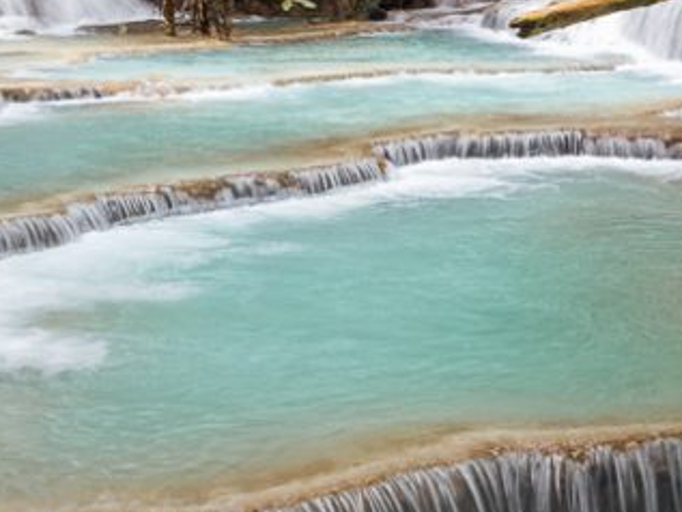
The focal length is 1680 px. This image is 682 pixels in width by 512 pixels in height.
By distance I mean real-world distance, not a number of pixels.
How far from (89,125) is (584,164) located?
375 cm

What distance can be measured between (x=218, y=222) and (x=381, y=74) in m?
5.74

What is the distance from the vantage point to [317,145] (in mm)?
11353

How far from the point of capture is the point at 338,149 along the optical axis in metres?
11.1

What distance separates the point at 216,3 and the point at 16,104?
21.2 feet

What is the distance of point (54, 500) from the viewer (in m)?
5.50

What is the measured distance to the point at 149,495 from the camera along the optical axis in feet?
17.8

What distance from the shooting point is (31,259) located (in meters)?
8.94

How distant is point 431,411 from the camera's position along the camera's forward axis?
242 inches

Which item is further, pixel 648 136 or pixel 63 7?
pixel 63 7

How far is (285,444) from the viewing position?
588cm

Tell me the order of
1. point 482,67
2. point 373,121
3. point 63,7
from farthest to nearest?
1. point 63,7
2. point 482,67
3. point 373,121

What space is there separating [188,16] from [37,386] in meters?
15.1

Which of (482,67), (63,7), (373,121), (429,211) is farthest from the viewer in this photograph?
(63,7)

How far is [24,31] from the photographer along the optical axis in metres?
20.3

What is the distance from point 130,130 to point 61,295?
14.5 feet

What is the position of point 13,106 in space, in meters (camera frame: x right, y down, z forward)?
(-2.50, -1.15, 13.57)

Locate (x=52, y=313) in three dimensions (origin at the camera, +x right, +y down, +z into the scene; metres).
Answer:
(-1.30, 0.26, 7.90)

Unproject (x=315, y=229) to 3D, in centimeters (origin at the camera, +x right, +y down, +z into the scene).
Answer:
(-14, -15, 953)

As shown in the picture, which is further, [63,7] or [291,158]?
[63,7]

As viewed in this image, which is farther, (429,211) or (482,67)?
(482,67)

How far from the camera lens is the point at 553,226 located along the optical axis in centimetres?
936

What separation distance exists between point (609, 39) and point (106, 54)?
5225 millimetres
